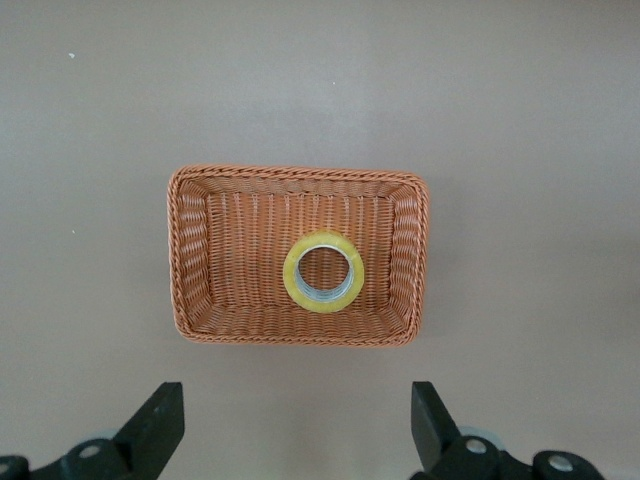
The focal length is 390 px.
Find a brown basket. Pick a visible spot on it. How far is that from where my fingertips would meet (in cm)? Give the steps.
Where the fingertips would meet: pixel (298, 390), depth ≈ 16.4 cm
Brown basket: pixel (236, 217), depth ≈ 56.3 cm
Ahead = object depth - fingertip depth = 56.3 - 16.4 = 39.9 cm
Right of the fingertips ≈ -11.5 cm
Down from the fingertips ≈ -10.1 cm
Total distance = √(ahead² + right² + down²) = √(39.9² + (-11.5)² + (-10.1)²) = 42.7 cm
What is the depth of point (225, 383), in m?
0.615
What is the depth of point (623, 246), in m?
0.593
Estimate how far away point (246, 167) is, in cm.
50.1
